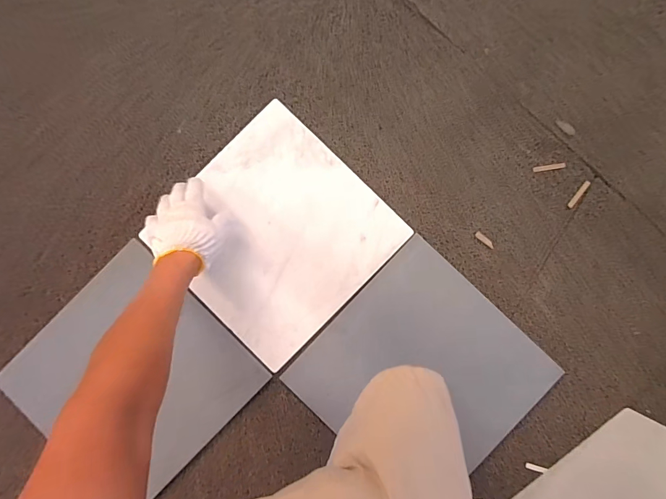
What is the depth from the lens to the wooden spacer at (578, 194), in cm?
56.6
